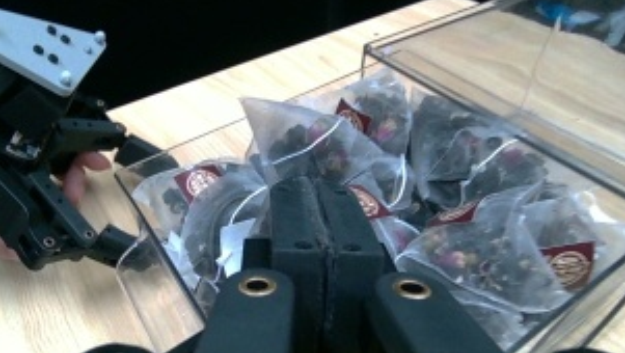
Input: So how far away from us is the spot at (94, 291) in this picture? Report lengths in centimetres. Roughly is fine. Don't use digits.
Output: Twenty-five centimetres
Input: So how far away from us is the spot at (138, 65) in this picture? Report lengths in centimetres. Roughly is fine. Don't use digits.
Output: One hundred one centimetres
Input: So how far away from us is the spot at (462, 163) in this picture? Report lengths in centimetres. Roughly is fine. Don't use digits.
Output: Twenty centimetres
